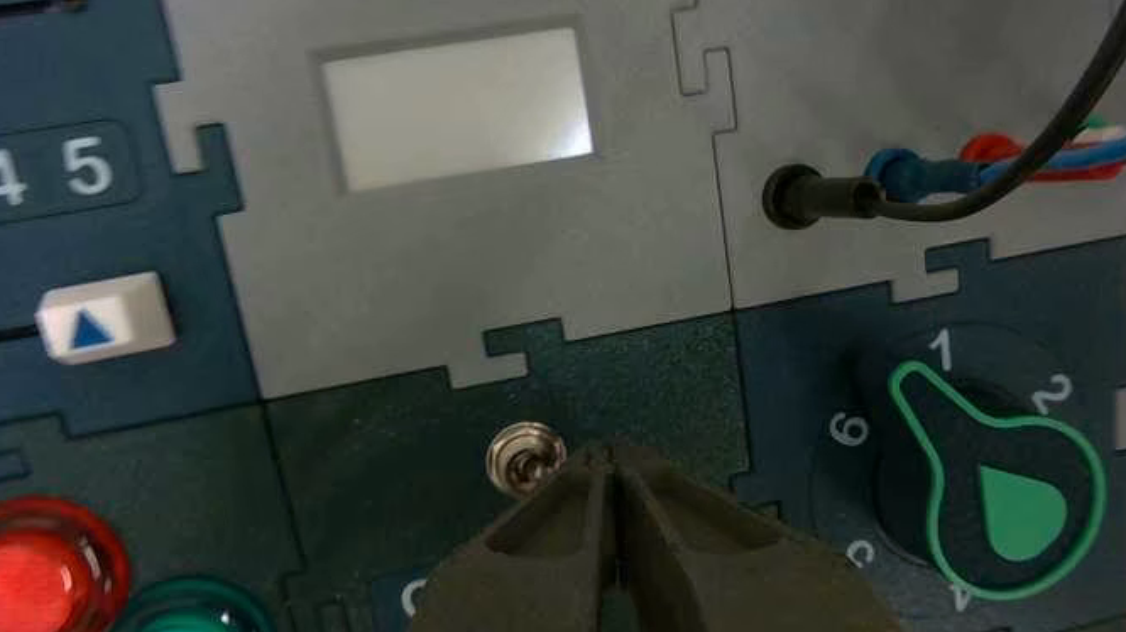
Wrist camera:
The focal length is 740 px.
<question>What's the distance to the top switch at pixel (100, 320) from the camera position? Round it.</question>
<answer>The top switch at pixel (100, 320) sits about 12 cm away.</answer>
